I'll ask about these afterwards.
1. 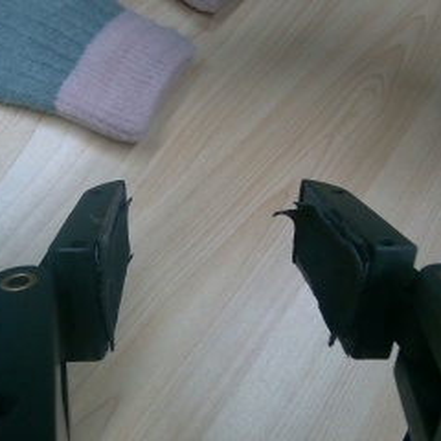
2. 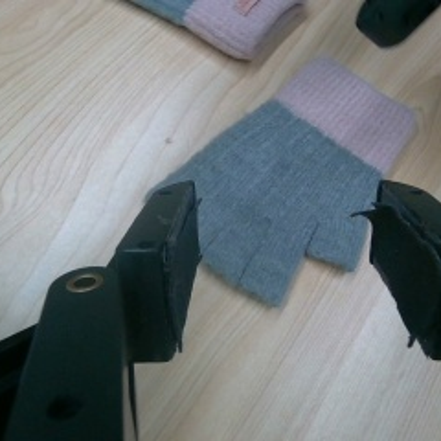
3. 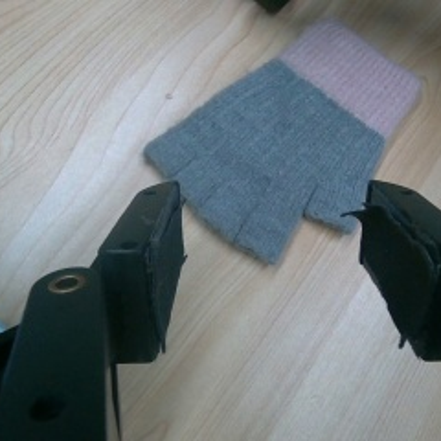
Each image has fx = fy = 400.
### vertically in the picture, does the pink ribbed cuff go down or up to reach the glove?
down

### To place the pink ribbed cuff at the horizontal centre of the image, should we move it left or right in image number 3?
left

